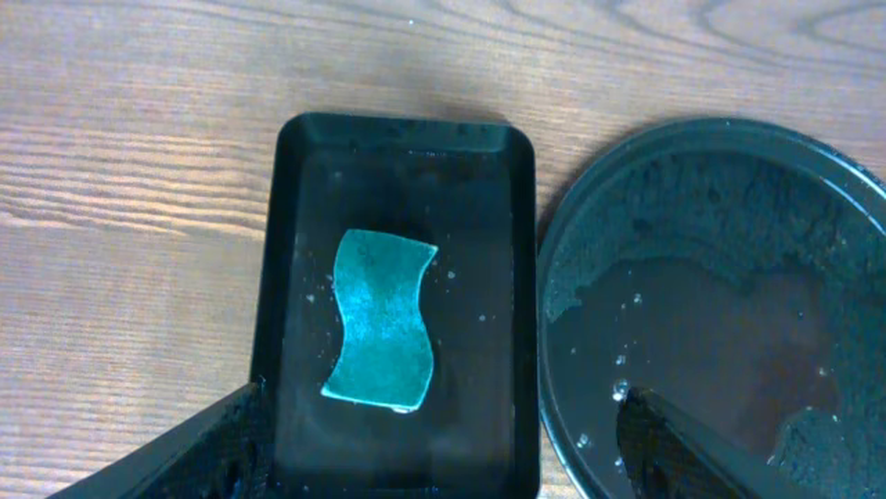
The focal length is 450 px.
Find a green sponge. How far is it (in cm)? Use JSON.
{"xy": [381, 319], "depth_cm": 30.4}
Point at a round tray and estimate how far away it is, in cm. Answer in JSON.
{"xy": [831, 182], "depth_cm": 38.4}
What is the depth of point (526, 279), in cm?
33.2
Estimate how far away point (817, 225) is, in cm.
37.9
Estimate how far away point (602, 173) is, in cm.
36.3
